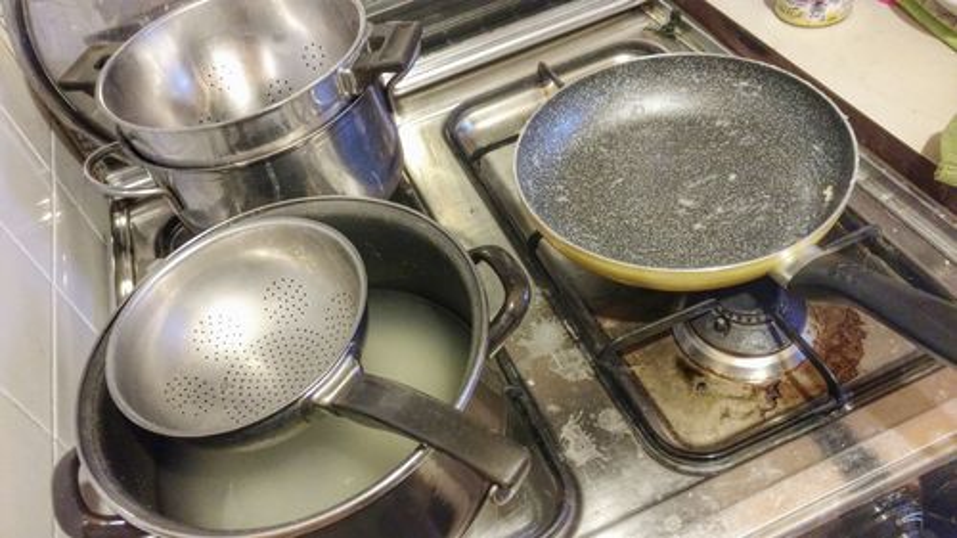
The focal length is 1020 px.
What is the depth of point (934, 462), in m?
0.732
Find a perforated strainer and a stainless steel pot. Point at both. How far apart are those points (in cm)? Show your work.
Perforated strainer: at (270, 347), depth ≈ 74.2 cm
Stainless steel pot: at (276, 173), depth ≈ 83.6 cm
Offset across the image ≈ 13.7 cm
Depth offset = 83.6 - 74.2 = 9.4 cm
Total distance = √(offset across the image² + depth offset²) = √(13.7² + 9.4²) = 16.6 cm
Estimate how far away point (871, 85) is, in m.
0.973
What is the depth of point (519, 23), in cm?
115.4
